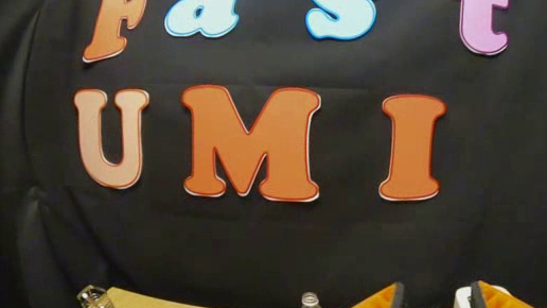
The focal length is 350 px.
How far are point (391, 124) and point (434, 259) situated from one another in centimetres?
44.3

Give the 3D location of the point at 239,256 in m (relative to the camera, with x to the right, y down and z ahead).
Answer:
(-0.115, 0.306, 0.902)

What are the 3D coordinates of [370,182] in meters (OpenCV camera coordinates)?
(0.243, 0.082, 0.831)

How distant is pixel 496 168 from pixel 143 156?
0.989 meters

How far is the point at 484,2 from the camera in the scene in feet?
2.369

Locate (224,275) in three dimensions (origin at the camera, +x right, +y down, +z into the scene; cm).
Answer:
(-17.1, 37.5, 91.5)

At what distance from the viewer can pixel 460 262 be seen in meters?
0.820

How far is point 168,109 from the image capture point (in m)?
0.893

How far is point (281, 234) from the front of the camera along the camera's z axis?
0.879 meters

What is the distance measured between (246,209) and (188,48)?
19.47 inches

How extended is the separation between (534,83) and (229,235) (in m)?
0.996

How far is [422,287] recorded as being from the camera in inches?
32.80

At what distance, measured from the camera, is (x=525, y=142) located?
0.753 metres

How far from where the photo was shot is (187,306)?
2.946 ft

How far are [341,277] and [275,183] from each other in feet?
1.110

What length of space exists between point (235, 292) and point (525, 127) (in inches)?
39.31

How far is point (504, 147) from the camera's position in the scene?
76.8 centimetres

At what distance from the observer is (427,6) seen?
0.755 metres
